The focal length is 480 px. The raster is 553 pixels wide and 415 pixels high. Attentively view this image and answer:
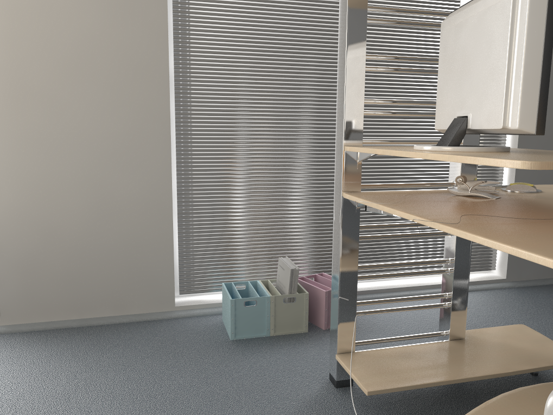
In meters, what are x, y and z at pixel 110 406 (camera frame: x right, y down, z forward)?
(-0.57, 0.68, 1.65)

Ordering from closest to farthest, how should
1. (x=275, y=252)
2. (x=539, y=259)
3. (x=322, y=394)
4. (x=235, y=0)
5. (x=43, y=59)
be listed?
(x=539, y=259) → (x=322, y=394) → (x=43, y=59) → (x=235, y=0) → (x=275, y=252)

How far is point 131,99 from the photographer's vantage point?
7.35 ft

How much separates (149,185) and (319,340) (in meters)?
1.08

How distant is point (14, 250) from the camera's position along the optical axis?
86.9 inches

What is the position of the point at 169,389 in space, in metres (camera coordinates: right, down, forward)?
(-0.39, 0.67, 1.76)

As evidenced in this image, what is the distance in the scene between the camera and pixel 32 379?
5.98ft

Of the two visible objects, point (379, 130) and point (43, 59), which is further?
point (379, 130)

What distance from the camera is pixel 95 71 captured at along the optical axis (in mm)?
2183

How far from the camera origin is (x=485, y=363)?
5.55ft

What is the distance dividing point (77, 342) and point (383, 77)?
6.64ft

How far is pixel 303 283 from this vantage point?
2413mm

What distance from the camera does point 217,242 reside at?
2523 mm

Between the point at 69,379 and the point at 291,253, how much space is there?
4.12 ft

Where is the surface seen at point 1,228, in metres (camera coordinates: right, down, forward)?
(-1.25, 0.10, 2.18)

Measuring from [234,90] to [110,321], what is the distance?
129 cm

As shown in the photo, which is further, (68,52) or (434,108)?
(434,108)

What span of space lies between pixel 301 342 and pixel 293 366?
23 cm

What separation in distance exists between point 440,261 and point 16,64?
6.45 ft

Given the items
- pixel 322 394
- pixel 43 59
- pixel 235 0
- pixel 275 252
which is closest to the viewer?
pixel 322 394

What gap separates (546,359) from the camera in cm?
172

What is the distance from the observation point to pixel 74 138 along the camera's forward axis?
2.20m
